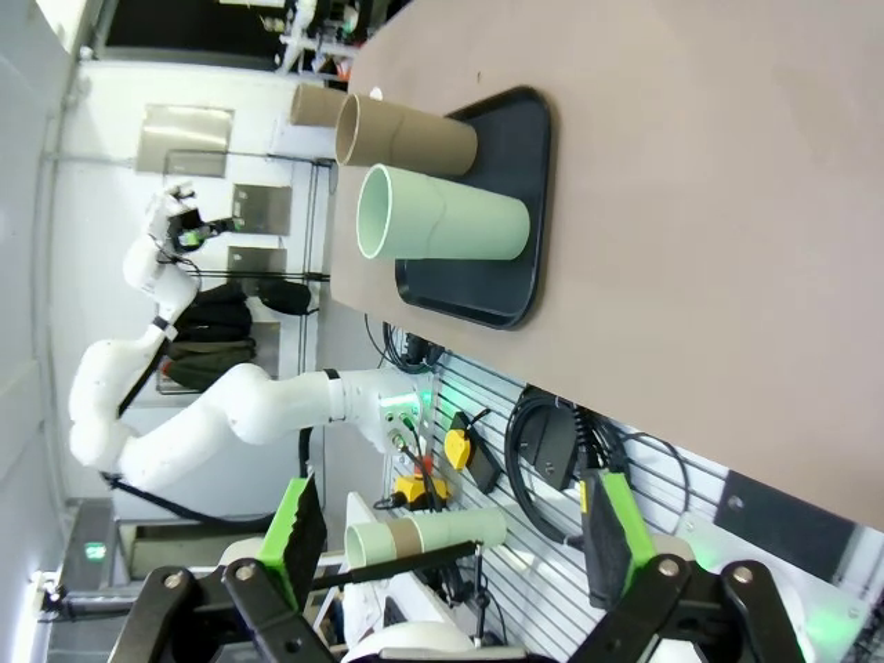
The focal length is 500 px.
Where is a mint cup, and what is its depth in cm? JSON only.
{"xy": [412, 217], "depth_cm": 42.2}
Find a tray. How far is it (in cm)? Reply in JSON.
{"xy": [489, 293], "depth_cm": 56.4}
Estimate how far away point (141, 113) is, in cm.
326.0
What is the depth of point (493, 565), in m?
0.801
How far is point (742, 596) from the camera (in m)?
0.080
